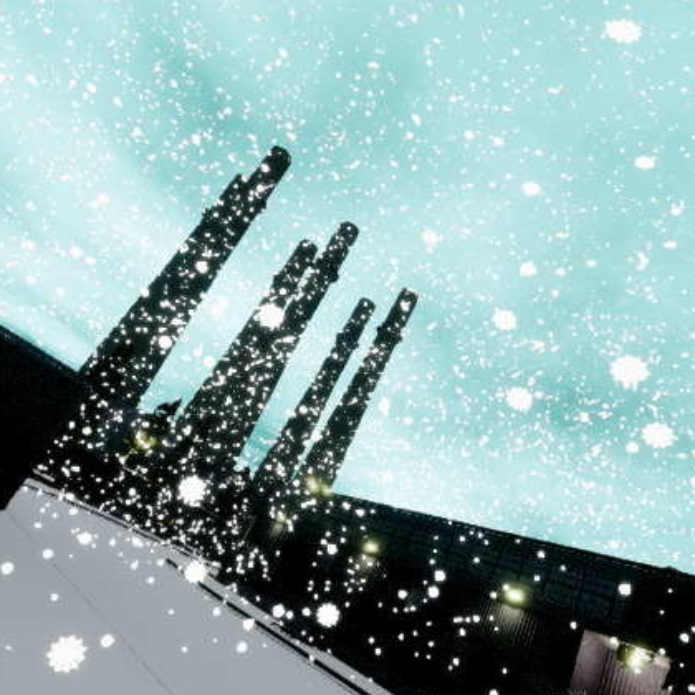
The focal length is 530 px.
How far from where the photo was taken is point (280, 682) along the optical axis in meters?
13.4

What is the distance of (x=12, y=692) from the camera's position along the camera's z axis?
4924 millimetres

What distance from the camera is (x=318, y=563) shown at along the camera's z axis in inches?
1158

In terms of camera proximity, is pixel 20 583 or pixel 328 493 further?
pixel 328 493

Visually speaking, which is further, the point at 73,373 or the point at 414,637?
the point at 414,637

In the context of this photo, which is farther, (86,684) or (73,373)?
(73,373)

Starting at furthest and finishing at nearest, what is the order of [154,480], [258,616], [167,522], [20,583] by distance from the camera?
[154,480]
[167,522]
[258,616]
[20,583]

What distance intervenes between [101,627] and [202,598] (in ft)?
54.8

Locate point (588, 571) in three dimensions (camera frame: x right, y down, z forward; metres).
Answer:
(9.06, 8.55, 18.92)

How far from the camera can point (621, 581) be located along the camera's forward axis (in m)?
18.0

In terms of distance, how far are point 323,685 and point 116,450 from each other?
5830 centimetres

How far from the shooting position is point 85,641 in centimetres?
768

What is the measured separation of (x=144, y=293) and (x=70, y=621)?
227 inches

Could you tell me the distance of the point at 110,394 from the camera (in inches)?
2701

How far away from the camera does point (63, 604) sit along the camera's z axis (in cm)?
916

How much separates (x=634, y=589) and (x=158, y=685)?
16610mm

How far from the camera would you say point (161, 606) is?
16.0m

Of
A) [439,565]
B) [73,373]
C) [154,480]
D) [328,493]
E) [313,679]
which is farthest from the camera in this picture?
[154,480]

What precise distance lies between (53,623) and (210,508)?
243 feet

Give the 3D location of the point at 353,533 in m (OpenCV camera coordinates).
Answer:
(0.35, 10.82, 29.25)

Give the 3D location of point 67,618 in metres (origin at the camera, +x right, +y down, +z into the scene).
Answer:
(-4.61, 4.52, 8.44)

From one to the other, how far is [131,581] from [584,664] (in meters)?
16.2

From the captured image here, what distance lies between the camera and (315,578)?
94.7 ft
